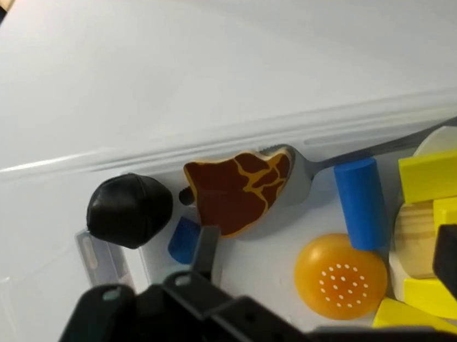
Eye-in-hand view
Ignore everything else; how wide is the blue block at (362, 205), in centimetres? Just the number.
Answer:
2.8
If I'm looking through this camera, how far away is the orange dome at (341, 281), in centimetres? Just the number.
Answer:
28.4
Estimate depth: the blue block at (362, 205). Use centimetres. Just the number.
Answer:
27.5
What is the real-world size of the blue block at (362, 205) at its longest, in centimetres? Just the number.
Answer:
6.4
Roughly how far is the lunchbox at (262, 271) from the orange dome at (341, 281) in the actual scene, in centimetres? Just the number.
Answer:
7.7
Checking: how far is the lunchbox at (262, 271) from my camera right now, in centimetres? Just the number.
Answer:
33.7
